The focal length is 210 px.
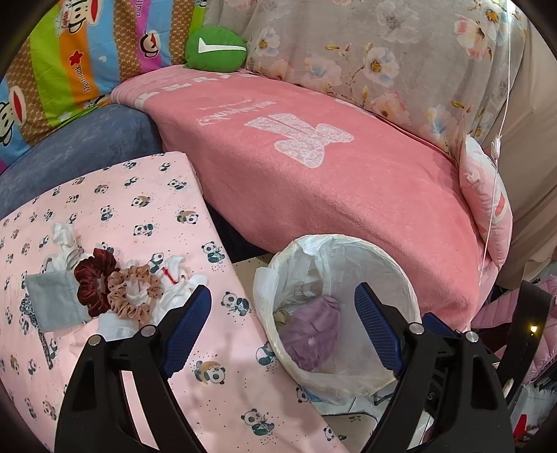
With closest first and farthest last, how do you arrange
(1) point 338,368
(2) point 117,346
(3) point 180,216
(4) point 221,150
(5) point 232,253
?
(2) point 117,346 < (3) point 180,216 < (1) point 338,368 < (4) point 221,150 < (5) point 232,253

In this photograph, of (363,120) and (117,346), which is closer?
(117,346)

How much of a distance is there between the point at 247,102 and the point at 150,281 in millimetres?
585

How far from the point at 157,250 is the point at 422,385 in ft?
1.035

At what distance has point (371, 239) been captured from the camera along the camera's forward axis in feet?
1.189

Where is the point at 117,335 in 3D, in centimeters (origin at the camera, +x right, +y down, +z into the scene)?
(-16.7, 10.8, 14.6)

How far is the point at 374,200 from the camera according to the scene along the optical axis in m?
0.385

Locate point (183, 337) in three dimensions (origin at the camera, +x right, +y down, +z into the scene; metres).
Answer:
(-0.046, 0.050, 0.081)

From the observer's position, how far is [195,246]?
28.5 cm

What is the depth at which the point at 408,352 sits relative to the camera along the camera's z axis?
0.063m

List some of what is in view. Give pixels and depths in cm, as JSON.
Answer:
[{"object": "covered stool", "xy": [139, 208], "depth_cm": 30.1}]

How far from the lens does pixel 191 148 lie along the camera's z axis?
493 mm

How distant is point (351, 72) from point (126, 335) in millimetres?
1056

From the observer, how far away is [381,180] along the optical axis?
439 millimetres

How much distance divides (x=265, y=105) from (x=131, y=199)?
48.4cm

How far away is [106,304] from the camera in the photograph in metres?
0.177

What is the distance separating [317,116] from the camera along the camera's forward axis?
60.2cm

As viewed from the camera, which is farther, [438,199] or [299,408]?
[438,199]
